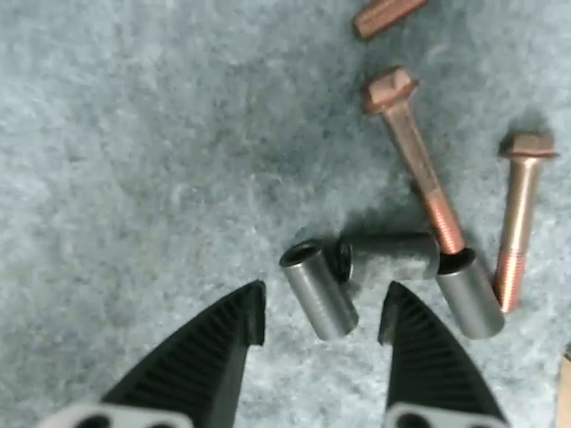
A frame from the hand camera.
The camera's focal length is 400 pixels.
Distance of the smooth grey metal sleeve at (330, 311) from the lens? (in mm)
Close to 147 millimeters.

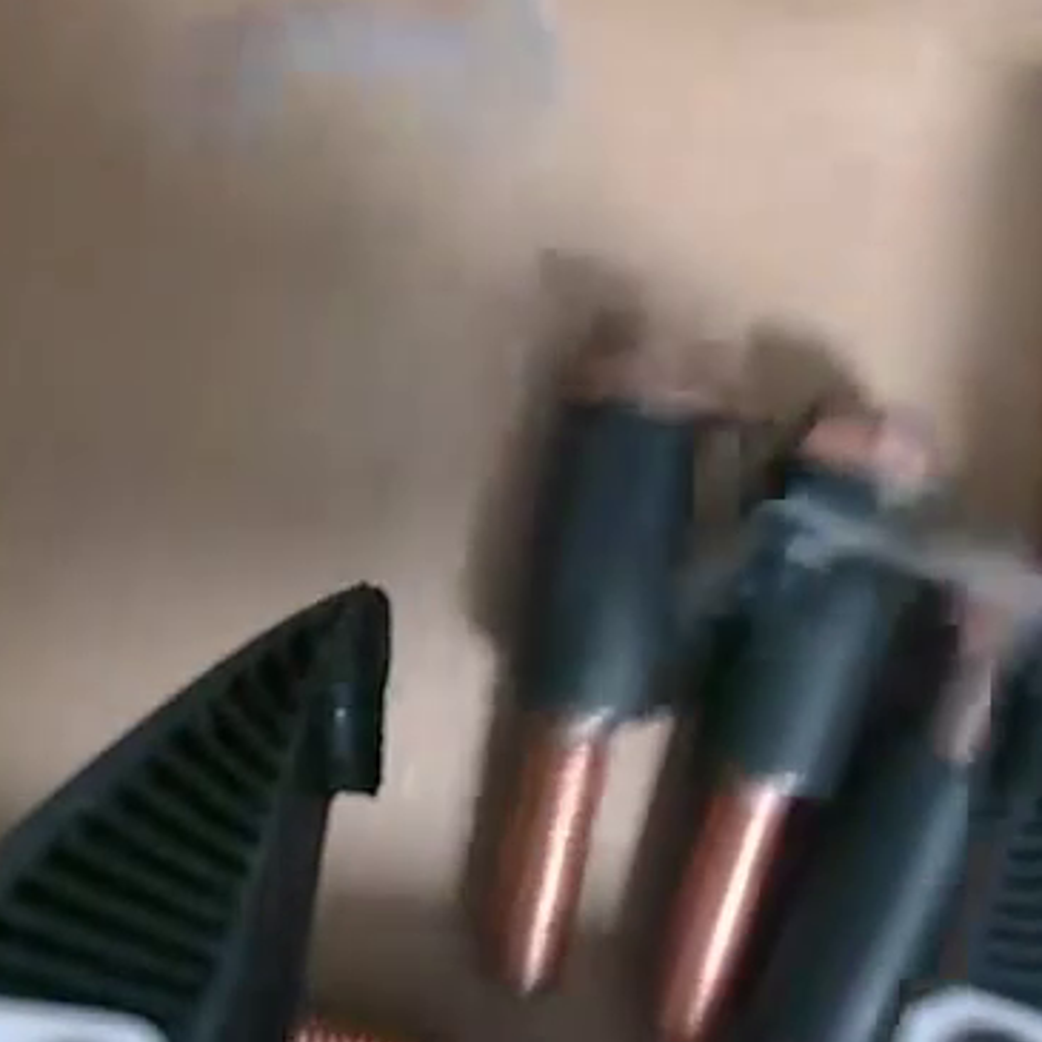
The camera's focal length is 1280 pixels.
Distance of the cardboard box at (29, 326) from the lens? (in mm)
Close to 149 millimeters.

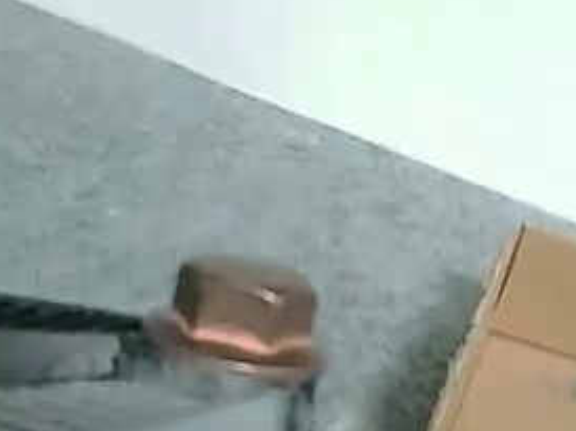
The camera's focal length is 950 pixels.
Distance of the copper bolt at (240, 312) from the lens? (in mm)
Close to 118 millimeters.

